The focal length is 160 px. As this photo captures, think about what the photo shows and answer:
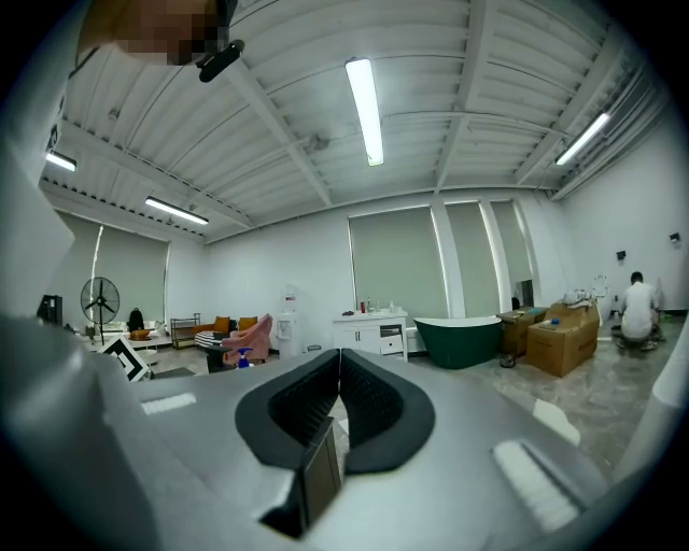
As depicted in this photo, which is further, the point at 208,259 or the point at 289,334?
the point at 208,259

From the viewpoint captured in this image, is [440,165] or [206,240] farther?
[206,240]

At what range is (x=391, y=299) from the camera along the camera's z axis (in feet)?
8.169

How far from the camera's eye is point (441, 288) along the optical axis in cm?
233.0

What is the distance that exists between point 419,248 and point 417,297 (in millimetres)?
807

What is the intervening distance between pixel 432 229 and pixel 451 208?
22.30 inches

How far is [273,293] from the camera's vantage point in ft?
9.568

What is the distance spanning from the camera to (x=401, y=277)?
98.80 inches

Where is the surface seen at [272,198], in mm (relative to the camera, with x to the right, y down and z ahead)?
(-1219, -1284, 2611)

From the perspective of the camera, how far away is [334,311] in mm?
2619

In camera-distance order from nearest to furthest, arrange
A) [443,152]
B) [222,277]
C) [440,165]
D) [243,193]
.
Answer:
[443,152] < [440,165] < [243,193] < [222,277]

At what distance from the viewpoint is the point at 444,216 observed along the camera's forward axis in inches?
95.05

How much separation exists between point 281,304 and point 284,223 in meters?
1.607

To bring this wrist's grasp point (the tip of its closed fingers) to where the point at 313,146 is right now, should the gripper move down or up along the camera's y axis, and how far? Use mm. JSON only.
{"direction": "up", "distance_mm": 1251}

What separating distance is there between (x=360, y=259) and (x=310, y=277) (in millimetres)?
906

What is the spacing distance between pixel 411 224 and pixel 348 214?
112.7cm

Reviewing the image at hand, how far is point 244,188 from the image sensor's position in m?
2.211

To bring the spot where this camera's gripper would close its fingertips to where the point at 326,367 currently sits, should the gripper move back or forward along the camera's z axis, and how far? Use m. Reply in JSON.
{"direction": "back", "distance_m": 0.019}

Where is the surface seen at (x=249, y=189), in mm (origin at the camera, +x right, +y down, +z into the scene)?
(-1493, -1310, 2256)

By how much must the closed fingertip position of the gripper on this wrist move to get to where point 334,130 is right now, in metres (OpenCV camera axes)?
(-0.065, -1.362, 1.131)

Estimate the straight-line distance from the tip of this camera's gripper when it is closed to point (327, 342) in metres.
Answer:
2.699

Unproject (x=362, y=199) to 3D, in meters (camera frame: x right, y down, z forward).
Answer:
(0.341, -1.211, 2.608)

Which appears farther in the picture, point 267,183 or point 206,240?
point 206,240

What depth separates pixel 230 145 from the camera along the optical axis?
139.2 cm

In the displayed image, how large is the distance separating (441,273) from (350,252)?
1.542m

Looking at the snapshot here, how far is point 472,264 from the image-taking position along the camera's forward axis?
2223 mm

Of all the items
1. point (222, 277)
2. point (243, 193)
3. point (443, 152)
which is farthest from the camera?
point (222, 277)
